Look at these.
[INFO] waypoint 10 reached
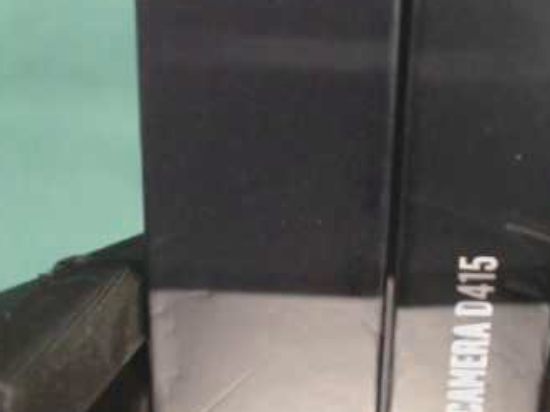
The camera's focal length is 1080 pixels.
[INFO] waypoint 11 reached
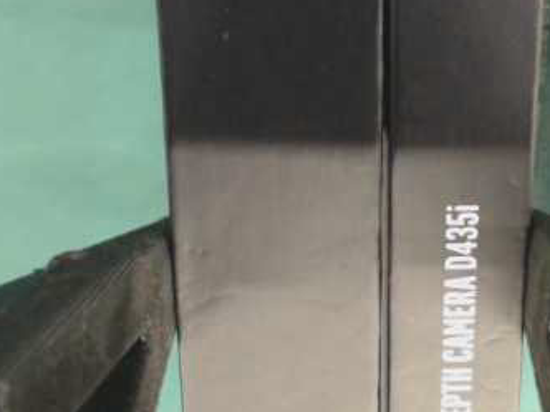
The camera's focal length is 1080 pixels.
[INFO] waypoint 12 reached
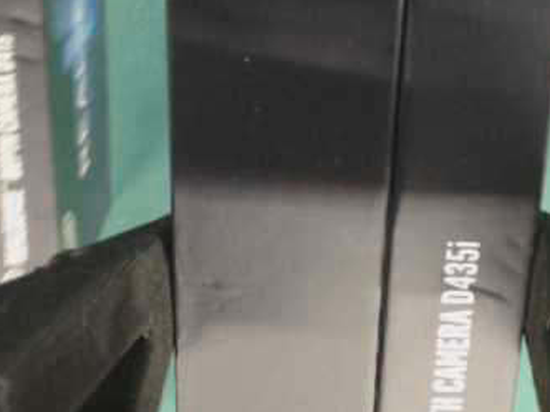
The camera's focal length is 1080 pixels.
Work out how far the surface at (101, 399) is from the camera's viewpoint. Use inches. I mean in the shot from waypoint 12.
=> 5.2 inches.
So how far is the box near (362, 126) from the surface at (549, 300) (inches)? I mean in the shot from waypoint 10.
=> That's roughly 1.2 inches.
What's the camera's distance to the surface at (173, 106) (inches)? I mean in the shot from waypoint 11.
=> The depth is 4.9 inches.
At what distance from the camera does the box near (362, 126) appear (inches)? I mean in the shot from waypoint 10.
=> Estimated at 4.9 inches.
